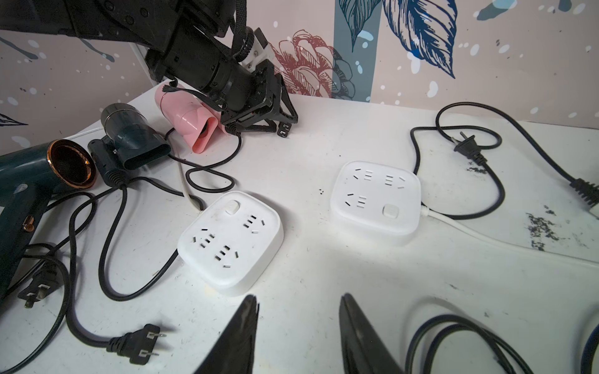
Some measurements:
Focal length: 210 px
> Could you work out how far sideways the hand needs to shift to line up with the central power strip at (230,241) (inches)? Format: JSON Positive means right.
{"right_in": -3.0}
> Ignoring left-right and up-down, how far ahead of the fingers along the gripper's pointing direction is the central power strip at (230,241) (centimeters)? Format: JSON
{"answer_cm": 11.6}
